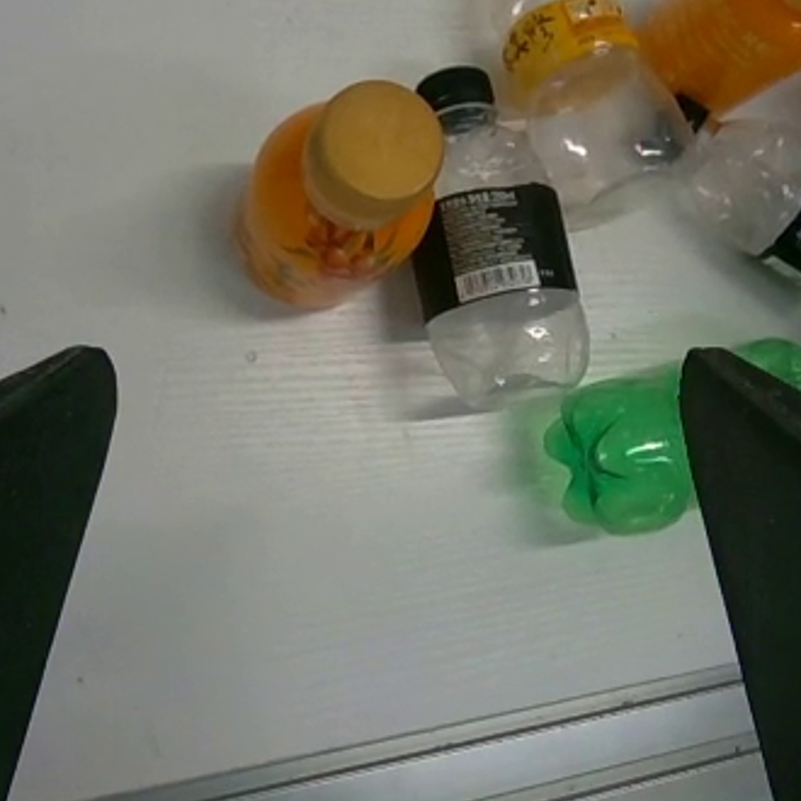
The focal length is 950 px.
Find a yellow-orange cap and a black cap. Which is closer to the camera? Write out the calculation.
Yellow-orange cap: pixel (372, 146), depth ~ 27.1 cm
Black cap: pixel (455, 86), depth ~ 37.8 cm
Comparison: 27.1 < 37.8
Closer to the camera: yellow-orange cap
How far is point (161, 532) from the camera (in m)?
0.34
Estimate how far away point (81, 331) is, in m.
0.35
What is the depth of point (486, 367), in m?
0.33
